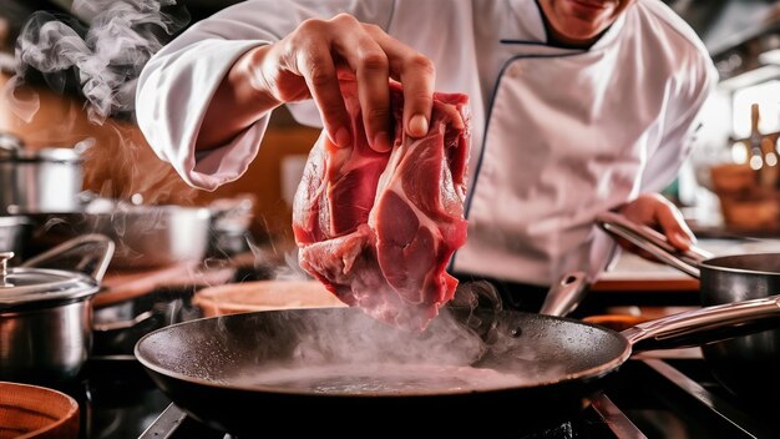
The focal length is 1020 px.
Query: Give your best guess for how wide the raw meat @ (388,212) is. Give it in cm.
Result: Around 13.8 cm across.
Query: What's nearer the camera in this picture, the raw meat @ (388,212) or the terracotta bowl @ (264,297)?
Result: The raw meat, I think.
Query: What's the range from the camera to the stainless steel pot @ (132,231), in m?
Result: Depth: 1.494 m.
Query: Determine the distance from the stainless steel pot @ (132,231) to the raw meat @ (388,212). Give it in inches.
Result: Estimated: 31.1 in.
